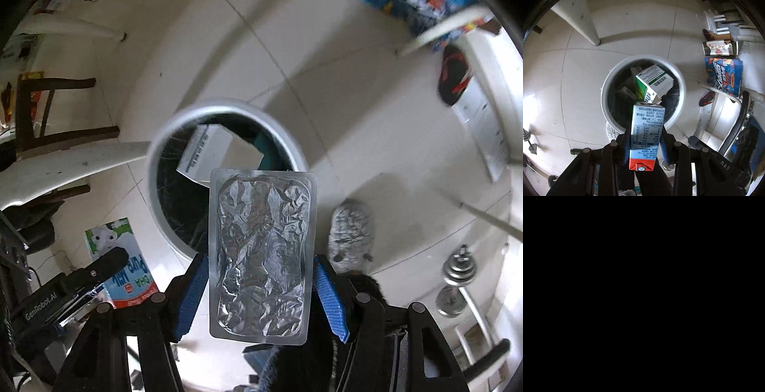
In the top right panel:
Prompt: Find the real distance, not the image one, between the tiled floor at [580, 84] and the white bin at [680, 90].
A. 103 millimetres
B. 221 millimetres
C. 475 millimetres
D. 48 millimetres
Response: C

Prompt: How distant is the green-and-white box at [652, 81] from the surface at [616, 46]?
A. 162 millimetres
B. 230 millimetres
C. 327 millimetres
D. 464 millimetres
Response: C

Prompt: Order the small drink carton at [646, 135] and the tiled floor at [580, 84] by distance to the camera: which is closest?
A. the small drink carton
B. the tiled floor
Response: A

